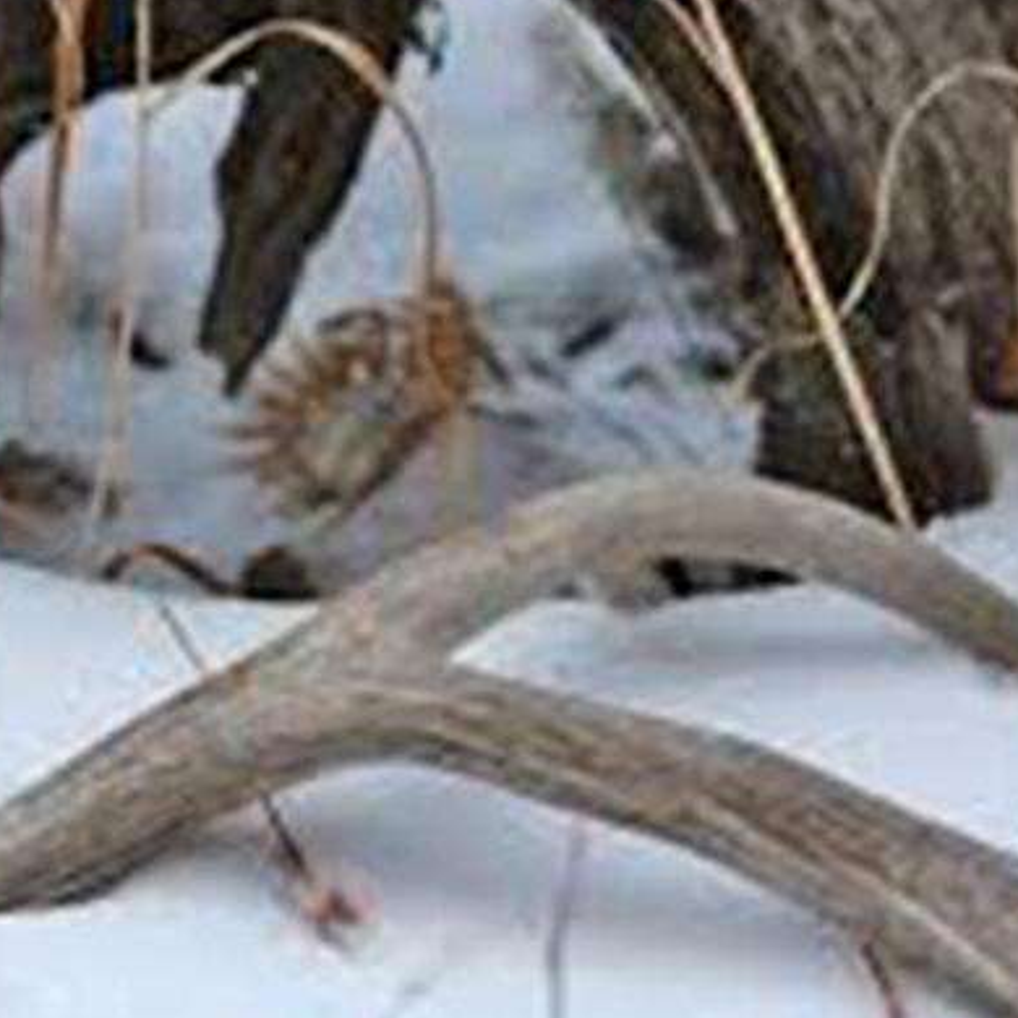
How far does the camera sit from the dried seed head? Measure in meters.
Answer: Approx. 1.56m.
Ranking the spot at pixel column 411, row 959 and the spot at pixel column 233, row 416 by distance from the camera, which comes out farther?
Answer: The spot at pixel column 233, row 416.
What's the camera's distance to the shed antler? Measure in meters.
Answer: Approx. 1.32m.
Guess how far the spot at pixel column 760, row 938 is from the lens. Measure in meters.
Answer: Approx. 1.33m.
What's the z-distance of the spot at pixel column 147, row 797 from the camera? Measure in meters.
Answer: Approx. 1.34m.
